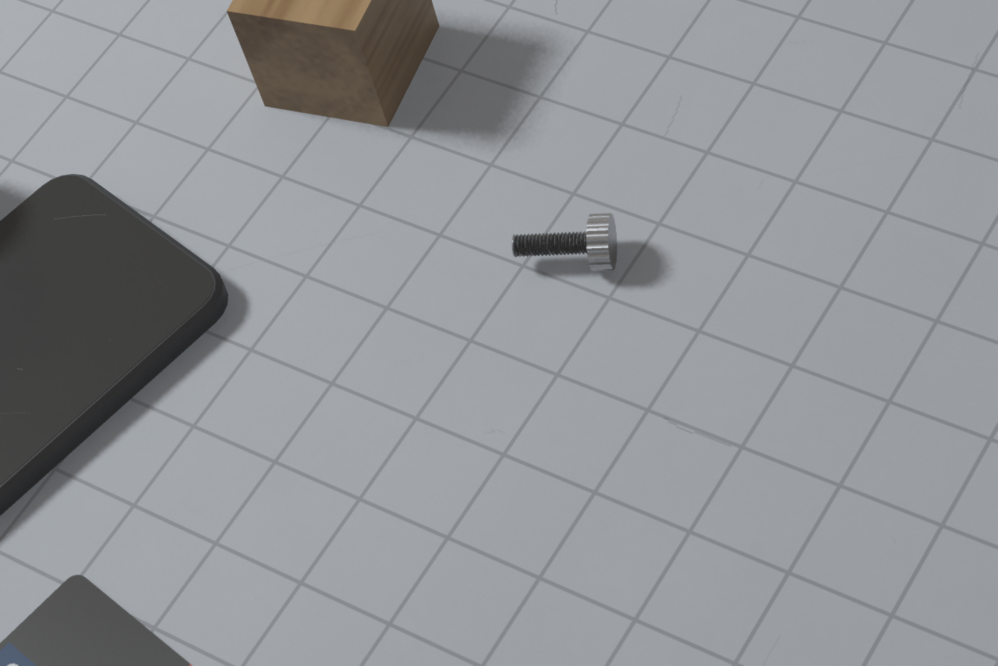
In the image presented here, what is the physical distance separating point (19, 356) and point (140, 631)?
89 millimetres

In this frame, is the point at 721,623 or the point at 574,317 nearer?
the point at 721,623

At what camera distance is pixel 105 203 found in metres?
0.63

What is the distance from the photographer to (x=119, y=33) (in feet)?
2.24

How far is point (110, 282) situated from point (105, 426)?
4.1 cm

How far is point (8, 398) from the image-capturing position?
59.9 centimetres

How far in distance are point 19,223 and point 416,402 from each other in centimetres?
12.8

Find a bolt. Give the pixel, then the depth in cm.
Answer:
[573,242], 59.3 cm

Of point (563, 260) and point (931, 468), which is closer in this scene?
point (931, 468)

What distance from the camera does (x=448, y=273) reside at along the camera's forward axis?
0.61 metres

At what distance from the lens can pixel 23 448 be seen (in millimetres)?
589

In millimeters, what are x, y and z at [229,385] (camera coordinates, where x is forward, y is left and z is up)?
(599, 68, -13)

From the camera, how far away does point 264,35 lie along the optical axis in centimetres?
62.8

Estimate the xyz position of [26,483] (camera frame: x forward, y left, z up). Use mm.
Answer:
(587, 117, -38)

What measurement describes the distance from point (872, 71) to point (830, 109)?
1.6 cm

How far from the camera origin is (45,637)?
56.3 cm

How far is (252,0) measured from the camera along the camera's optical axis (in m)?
0.63

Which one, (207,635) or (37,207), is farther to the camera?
(37,207)
